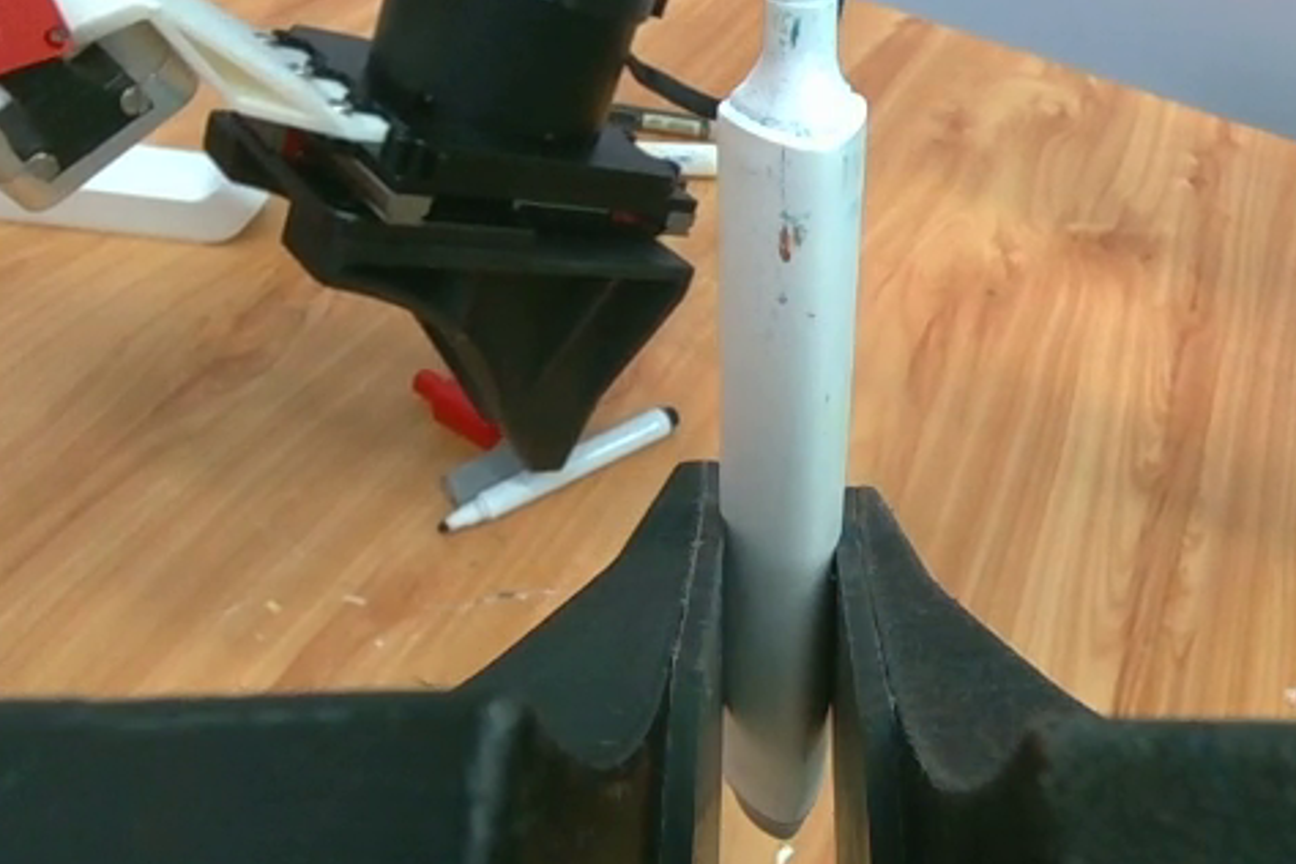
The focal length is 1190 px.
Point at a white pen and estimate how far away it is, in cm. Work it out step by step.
Position in the image: (643, 430)
Opposite edges: (442, 526), (676, 414)
Size in the image = √((676 − 442)² + (526 − 414)²) = 259 px
Physical size ≈ 8.1 cm
Distance from the camera = focal length × physical size / size in the image = 1190 × 8.1 / 259 = 37.2 cm
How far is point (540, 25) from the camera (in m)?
0.25
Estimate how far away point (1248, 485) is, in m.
0.41
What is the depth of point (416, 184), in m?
0.24
